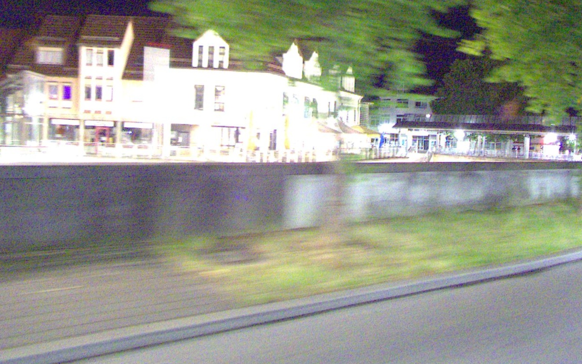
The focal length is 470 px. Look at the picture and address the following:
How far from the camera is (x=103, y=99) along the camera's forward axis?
37.7 metres

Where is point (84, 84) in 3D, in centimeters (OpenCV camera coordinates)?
(-1723, -780, 3779)

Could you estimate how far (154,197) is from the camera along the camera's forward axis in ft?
20.2

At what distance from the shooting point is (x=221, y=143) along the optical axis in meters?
41.8

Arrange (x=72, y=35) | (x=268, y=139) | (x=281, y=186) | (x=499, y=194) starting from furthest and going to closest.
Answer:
(x=268, y=139)
(x=72, y=35)
(x=499, y=194)
(x=281, y=186)

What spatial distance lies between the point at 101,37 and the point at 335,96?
120 feet

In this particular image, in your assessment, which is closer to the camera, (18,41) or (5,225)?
(5,225)

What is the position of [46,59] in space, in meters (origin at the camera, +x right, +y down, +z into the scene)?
(-20.66, -9.88, 38.07)

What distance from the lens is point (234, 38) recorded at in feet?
25.4

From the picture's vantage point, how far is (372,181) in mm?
8637

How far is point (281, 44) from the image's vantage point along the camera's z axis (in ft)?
22.5

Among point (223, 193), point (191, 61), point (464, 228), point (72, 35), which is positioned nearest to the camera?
point (223, 193)

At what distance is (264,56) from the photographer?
8546mm

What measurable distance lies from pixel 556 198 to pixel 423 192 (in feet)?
17.5

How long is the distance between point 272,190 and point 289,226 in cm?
68

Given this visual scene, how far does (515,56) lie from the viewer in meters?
10.5

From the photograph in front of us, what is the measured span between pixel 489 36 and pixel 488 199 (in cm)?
360

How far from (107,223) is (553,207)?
9.41 meters

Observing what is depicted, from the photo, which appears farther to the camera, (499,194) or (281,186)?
(499,194)

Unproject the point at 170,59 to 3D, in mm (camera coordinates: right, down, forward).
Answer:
(-9921, -9687, 37529)

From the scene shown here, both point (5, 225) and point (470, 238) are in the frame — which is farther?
point (470, 238)

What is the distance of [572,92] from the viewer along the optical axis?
36.9 feet

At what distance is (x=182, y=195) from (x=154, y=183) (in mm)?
426
